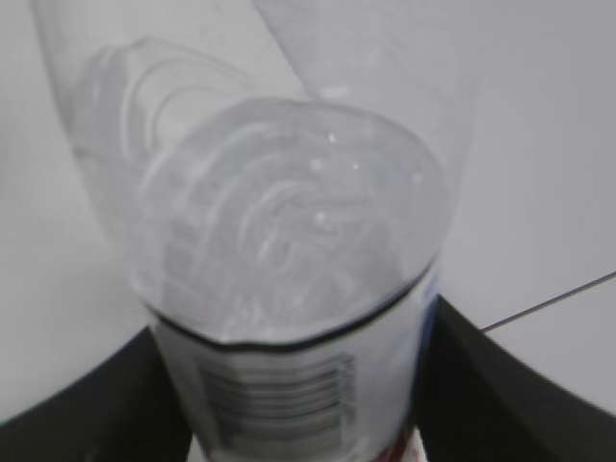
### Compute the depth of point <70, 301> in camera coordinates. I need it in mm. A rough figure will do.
It's about 183 mm away.

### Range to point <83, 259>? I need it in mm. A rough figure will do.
197 mm, roughly.

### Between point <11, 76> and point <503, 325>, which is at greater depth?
Point <503, 325> is more distant.

